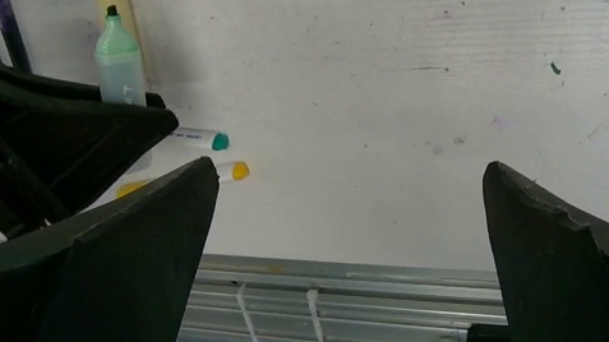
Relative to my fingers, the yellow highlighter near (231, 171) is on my left.
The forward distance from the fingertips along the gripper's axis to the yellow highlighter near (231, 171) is 11.8 centimetres.
